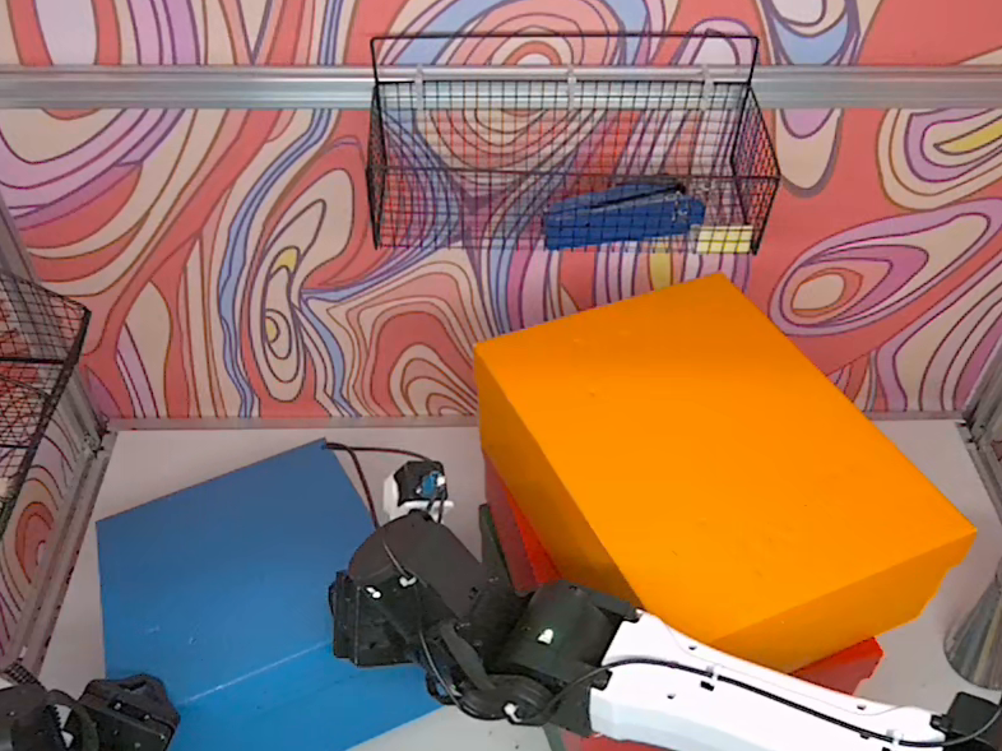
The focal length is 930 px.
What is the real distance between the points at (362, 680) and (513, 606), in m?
0.149
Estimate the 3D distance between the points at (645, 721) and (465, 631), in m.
0.118
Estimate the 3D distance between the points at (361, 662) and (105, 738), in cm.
17.6
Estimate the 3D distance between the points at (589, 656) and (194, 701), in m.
0.327
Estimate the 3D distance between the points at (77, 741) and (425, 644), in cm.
25.3
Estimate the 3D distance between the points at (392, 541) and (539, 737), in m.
0.155
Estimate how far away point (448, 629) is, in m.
0.549
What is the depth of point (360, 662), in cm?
66.7
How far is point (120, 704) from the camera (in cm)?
63.4
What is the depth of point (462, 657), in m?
0.555
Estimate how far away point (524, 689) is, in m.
0.534
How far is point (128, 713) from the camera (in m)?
0.623
